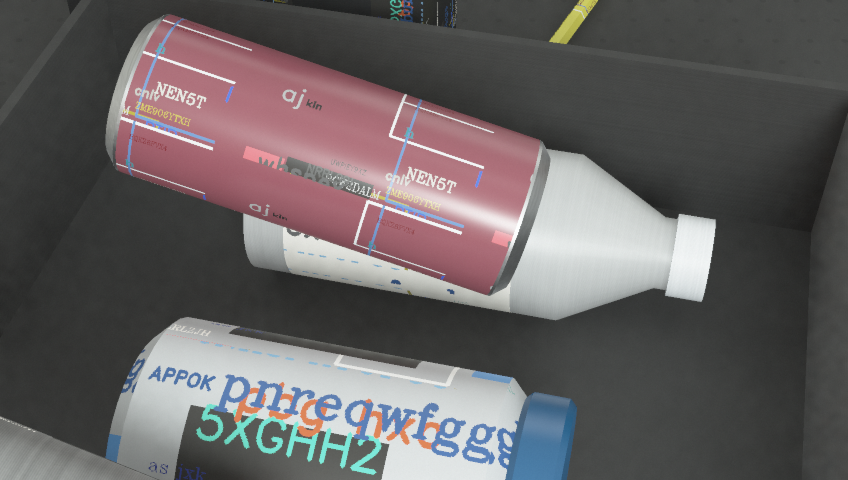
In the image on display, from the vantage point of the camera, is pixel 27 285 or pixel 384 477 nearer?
pixel 384 477

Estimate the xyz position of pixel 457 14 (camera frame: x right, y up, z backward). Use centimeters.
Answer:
(1.6, 11.0, -61.8)

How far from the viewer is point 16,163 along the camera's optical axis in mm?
461

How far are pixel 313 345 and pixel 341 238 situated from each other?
37 millimetres

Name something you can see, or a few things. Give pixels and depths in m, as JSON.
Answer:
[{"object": "can", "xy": [326, 154], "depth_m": 0.382}]

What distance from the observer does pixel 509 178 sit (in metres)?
0.39

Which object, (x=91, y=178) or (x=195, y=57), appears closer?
(x=195, y=57)

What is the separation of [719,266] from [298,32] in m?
0.19

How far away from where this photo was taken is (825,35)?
1.985 feet

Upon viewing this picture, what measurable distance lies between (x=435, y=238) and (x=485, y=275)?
0.02m

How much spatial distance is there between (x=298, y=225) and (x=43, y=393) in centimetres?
12.6

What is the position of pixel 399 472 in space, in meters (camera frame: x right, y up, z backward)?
(-0.007, -0.064, -0.346)

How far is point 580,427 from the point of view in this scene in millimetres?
442

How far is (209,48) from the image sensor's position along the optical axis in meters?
0.39

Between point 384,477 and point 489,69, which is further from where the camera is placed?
point 489,69

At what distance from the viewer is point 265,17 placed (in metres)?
0.50

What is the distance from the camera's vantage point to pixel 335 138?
0.38 metres

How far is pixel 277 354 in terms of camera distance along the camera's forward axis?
1.221 ft
